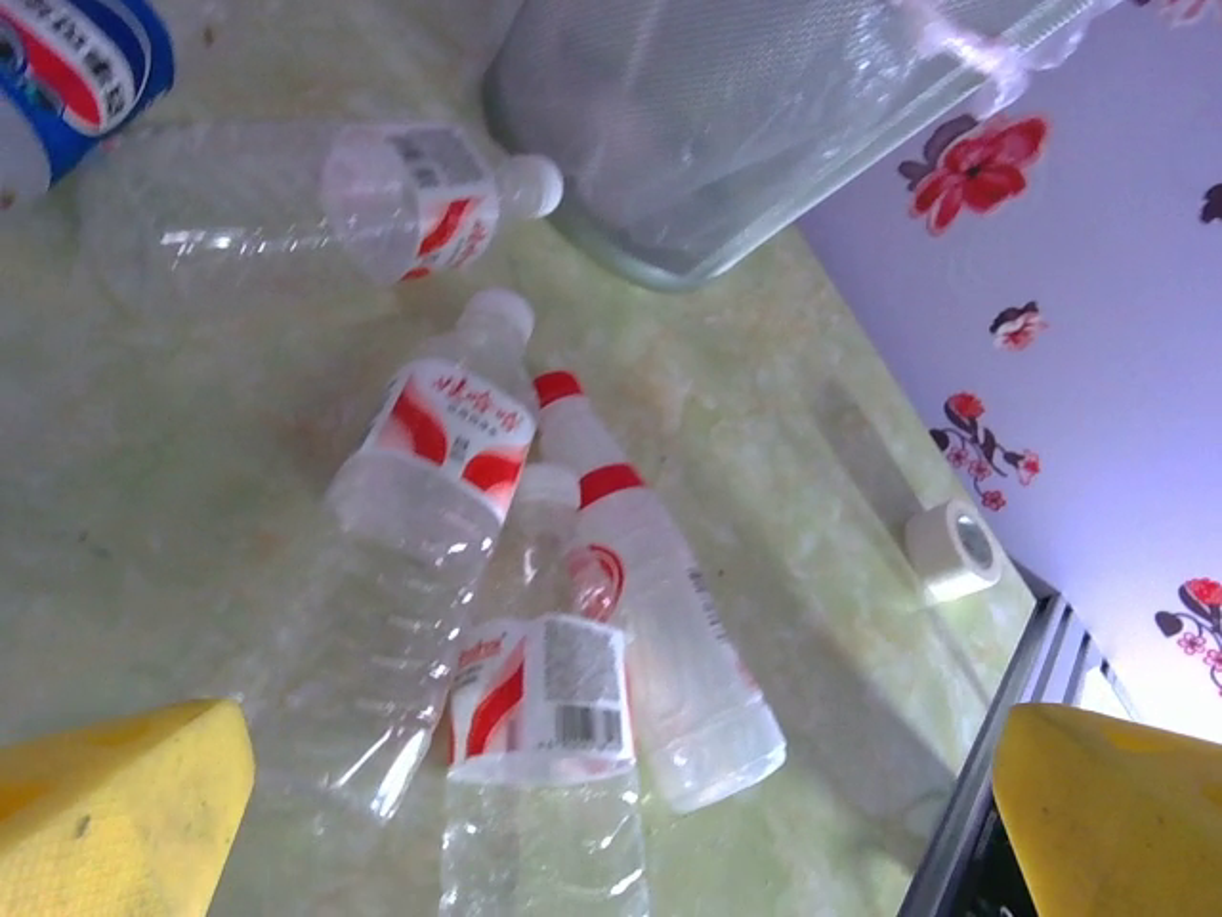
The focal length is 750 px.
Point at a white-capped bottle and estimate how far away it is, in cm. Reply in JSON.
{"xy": [205, 218], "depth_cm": 27.7}
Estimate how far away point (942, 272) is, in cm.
67.2
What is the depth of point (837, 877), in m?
0.38
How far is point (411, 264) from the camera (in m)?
0.34
